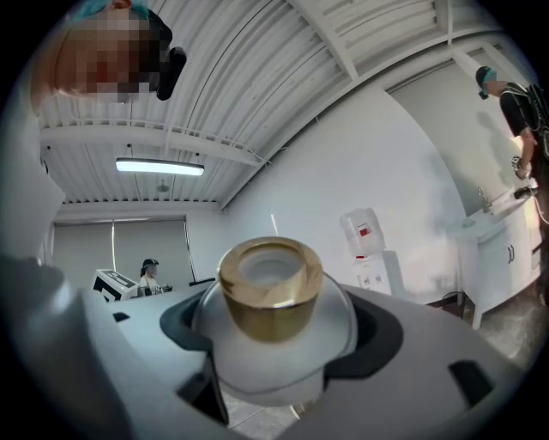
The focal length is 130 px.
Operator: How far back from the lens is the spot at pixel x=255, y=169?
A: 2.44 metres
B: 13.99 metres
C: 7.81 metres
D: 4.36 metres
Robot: A: 2.44 metres
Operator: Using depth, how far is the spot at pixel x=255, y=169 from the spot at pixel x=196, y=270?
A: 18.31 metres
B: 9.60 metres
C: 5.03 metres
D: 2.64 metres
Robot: D: 2.64 metres
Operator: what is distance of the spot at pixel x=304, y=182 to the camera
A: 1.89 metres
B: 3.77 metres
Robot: A: 1.89 metres
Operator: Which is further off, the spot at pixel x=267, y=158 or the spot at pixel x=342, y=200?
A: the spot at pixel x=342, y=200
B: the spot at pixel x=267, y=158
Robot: B: the spot at pixel x=267, y=158
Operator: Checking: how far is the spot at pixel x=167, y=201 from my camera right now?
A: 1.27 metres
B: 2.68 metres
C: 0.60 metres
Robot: B: 2.68 metres
